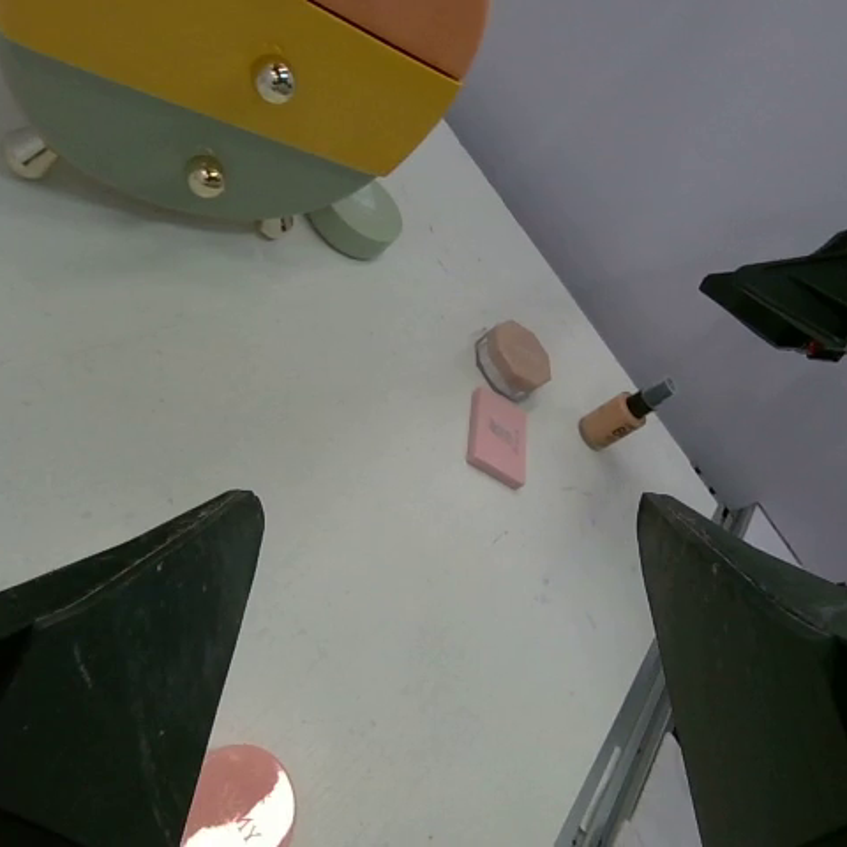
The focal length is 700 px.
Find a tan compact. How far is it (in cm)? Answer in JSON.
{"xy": [512, 360], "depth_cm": 58.3}
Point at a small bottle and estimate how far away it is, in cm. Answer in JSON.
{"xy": [611, 422], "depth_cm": 63.3}
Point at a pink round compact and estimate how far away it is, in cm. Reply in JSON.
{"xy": [242, 807], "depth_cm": 29.4}
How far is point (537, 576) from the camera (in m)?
0.519
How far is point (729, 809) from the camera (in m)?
0.097
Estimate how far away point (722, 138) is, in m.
0.717
